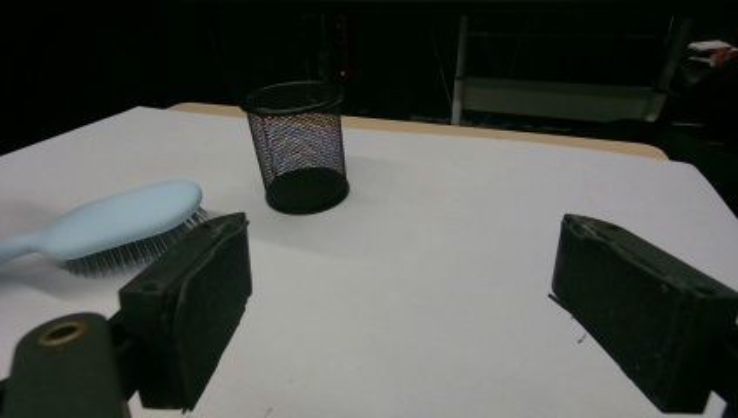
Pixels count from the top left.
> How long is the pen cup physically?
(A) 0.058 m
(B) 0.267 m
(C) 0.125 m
C
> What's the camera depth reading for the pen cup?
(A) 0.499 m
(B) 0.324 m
B
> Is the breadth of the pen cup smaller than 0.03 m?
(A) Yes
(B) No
B
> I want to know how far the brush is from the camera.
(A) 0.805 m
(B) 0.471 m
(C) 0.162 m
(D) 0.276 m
D
